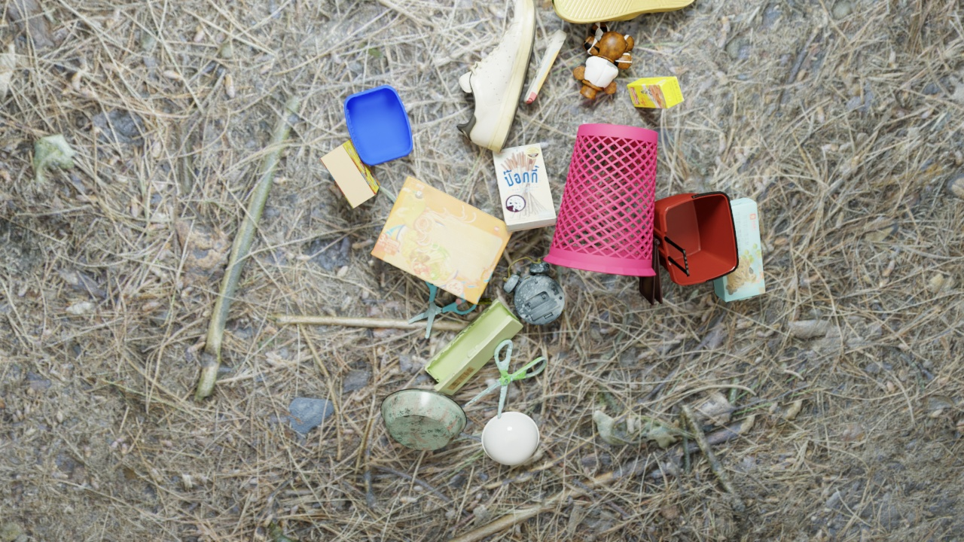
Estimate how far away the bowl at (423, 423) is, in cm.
123.1
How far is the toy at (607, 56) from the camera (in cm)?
111.9
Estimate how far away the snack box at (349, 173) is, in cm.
109.9
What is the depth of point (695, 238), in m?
1.066
